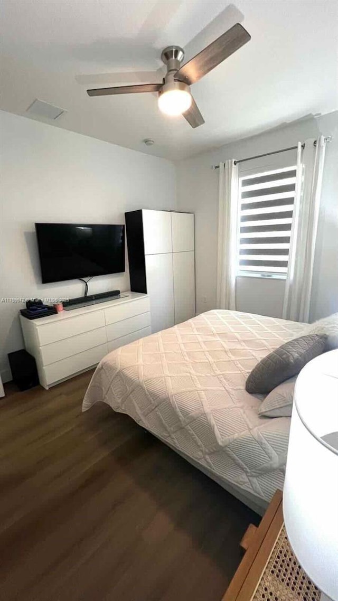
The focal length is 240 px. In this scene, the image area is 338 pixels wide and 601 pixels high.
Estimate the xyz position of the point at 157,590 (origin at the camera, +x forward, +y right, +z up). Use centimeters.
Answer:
(103, -5, -122)

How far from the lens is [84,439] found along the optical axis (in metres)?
1.82

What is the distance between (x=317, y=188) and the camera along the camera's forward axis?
2.67m

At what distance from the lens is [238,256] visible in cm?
356

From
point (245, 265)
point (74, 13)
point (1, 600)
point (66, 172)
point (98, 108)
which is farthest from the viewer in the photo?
point (245, 265)

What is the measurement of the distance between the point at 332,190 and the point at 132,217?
239cm

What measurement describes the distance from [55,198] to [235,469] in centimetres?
296

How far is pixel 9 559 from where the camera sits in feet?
3.79

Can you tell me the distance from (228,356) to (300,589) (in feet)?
3.87

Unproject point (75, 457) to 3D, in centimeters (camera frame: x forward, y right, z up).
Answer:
(168, -64, -108)

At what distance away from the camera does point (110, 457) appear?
1.67 m

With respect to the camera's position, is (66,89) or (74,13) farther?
(66,89)

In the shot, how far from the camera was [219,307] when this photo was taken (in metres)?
3.77

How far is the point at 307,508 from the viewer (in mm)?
394

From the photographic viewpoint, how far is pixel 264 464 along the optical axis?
1.06 m

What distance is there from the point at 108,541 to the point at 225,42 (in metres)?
2.60

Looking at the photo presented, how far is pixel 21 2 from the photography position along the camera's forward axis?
1.29 metres

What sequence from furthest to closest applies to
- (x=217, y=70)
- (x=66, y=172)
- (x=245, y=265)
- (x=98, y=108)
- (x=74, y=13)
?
(x=245, y=265) > (x=66, y=172) > (x=98, y=108) > (x=217, y=70) > (x=74, y=13)

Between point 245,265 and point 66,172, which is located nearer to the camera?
point 66,172

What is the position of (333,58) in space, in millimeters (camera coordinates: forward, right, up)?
(1778, 1197, 1758)

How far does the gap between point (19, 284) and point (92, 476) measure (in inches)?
77.6

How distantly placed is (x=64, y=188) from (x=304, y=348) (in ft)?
9.46
